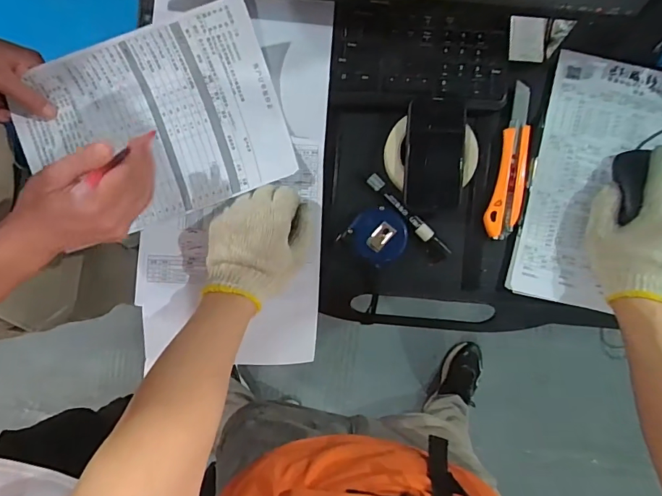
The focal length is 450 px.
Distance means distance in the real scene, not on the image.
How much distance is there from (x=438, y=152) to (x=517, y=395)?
1.19 m

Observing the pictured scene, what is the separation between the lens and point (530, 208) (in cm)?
54.3

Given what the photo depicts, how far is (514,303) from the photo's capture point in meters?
0.55

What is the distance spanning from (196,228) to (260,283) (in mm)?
113

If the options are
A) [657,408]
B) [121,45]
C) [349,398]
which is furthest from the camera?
[349,398]

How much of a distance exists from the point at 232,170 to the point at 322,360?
99.5 cm

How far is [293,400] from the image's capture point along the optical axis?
1.42 metres

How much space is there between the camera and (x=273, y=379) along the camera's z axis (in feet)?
4.65

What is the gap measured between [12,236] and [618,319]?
624 millimetres

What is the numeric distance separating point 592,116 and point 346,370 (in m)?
1.06

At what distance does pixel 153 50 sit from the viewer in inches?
19.21

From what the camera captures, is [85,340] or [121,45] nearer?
[121,45]

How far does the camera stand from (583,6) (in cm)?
47.5

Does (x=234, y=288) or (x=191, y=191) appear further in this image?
(x=191, y=191)

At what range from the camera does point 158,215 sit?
52.8 cm

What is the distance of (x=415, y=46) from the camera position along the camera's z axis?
1.749 feet

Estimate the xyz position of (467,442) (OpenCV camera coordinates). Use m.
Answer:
(0.324, 0.464, 1.086)

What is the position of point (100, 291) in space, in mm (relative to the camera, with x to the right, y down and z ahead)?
(-368, 69, 700)

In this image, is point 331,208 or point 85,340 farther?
point 85,340

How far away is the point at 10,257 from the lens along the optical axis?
401 millimetres

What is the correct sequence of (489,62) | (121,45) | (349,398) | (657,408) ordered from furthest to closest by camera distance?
(349,398) > (489,62) > (121,45) > (657,408)

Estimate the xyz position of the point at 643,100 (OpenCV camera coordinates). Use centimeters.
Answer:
(37.5, -17.8, 55.8)

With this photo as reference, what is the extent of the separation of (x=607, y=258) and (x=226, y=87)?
1.557 ft
